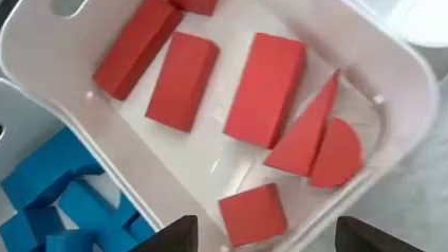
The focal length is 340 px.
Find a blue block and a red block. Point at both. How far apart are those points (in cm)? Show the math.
Blue block: at (34, 223), depth: about 24.6 cm
Red block: at (276, 60), depth: about 18.9 cm
Difference in the image plane: about 19.4 cm
Depth difference = 24.6 - 18.9 = 5.7 cm
Distance = sqrt(difference in the image plane^2 + depth difference^2) = sqrt(19.4^2 + 5.7^2) = 20.2 cm
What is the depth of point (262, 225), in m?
0.191
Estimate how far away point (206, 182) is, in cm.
23.5
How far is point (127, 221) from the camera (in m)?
0.223
